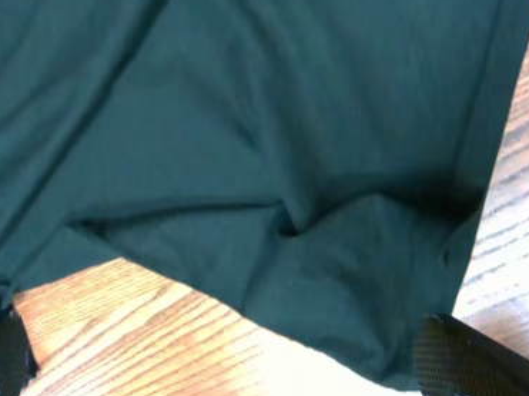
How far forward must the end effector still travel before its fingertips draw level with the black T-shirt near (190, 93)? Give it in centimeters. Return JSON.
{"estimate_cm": 20.6}
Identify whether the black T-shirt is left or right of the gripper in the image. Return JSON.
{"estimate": "left"}
